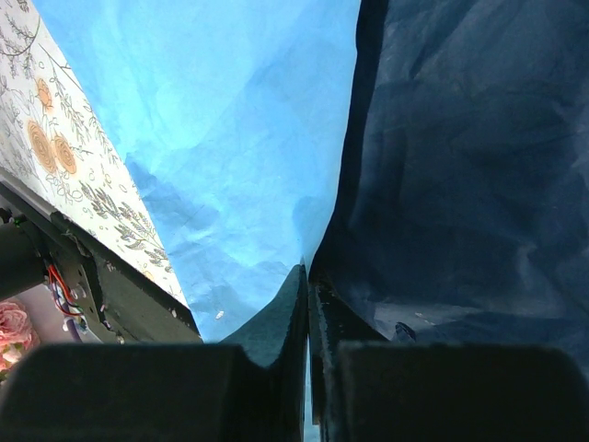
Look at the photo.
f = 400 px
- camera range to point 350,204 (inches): 5.0
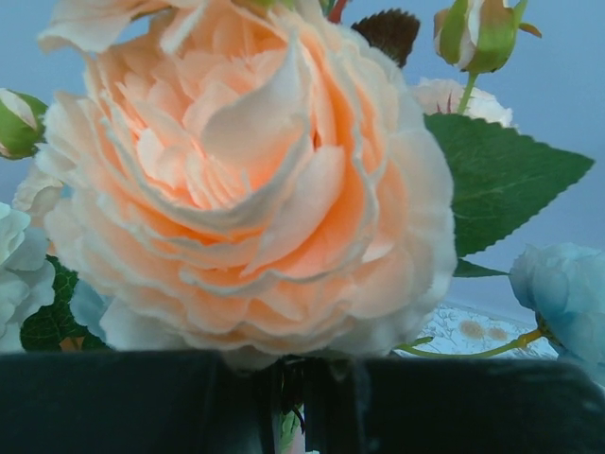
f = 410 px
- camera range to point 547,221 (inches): 22.4
